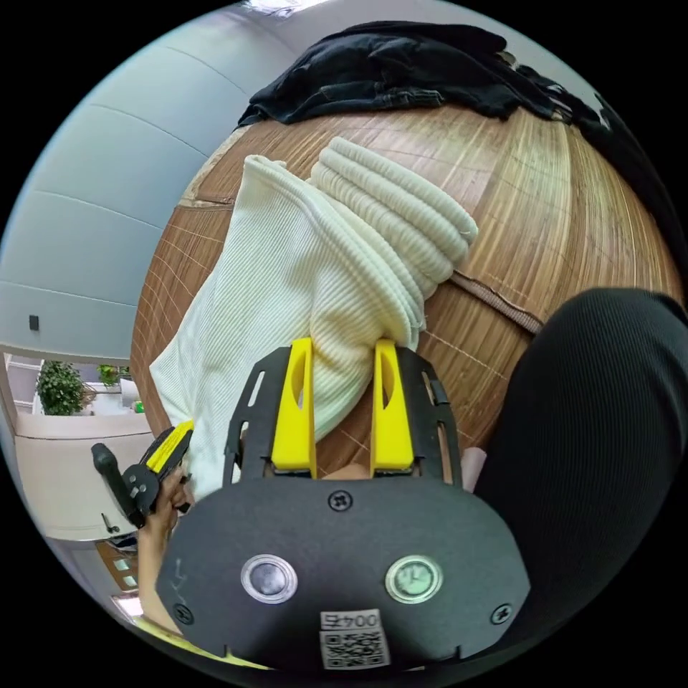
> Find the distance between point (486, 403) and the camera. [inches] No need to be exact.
6in
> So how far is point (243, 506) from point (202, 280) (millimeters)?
425mm
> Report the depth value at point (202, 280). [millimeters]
325mm
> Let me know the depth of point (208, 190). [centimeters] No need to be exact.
37cm
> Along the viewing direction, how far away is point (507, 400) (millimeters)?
138mm
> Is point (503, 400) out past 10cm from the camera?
Yep
